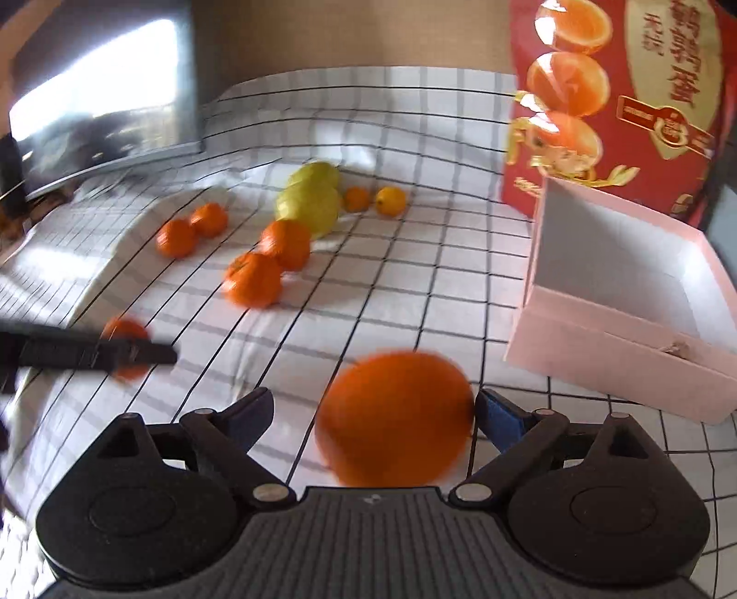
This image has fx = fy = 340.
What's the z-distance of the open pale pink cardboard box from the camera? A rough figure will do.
Its depth is about 163 millimeters.
